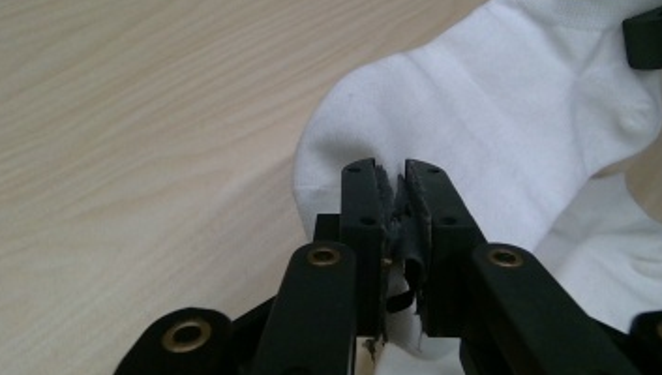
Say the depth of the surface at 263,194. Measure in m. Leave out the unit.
0.199

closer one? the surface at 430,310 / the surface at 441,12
surface at 430,310

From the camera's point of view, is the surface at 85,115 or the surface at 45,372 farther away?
surface at 85,115

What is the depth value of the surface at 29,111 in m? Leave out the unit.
0.213

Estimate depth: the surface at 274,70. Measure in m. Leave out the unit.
0.238

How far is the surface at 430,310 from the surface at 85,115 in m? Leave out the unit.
0.208

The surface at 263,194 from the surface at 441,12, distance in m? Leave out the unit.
0.184

